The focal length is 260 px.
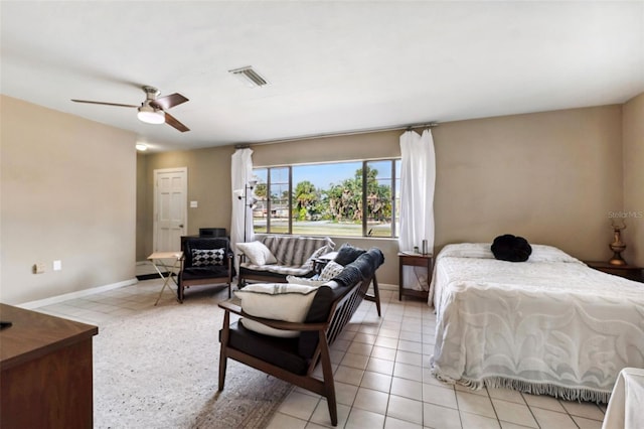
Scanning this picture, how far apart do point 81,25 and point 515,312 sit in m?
3.86

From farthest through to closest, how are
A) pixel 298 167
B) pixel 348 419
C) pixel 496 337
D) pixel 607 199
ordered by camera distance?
pixel 298 167
pixel 607 199
pixel 496 337
pixel 348 419

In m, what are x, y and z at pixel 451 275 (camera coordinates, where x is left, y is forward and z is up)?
(-1.24, 2.51, -0.59)

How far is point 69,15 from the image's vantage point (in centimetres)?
185

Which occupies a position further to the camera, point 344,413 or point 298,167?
point 298,167

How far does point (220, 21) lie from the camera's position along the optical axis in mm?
1900

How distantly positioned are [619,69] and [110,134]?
6.58m

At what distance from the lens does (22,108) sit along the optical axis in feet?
10.9

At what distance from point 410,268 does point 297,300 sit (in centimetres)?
287

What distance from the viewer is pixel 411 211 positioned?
4051mm

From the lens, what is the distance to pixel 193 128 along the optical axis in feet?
14.0

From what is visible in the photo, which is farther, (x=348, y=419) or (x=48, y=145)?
(x=48, y=145)

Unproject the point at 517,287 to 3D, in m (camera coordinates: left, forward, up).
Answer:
(-1.52, 2.03, -0.57)

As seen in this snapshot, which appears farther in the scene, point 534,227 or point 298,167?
point 298,167

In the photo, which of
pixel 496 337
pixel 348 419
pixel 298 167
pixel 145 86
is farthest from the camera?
pixel 298 167

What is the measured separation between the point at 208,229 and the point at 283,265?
1741mm

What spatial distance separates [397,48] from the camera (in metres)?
2.21

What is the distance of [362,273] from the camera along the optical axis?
82.7 inches

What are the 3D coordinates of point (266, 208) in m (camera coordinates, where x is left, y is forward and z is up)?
(1.14, 5.30, 0.11)

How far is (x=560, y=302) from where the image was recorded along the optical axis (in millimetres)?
1861

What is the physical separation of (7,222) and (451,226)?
5867 mm

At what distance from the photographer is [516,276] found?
250 cm

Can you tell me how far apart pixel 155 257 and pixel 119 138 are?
7.50ft
